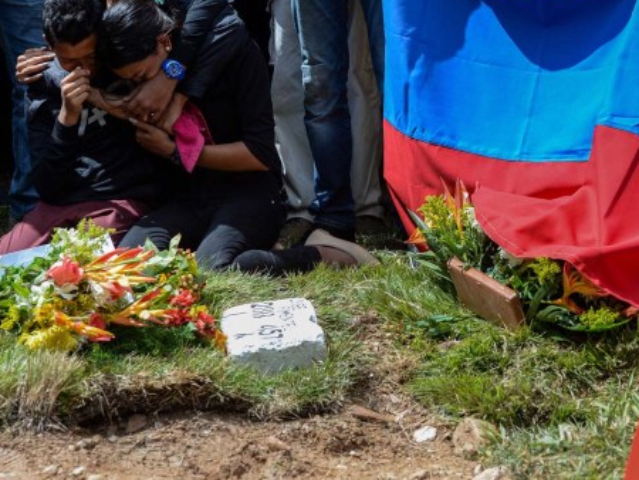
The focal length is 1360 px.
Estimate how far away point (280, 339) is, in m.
4.203
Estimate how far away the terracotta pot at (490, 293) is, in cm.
434.4
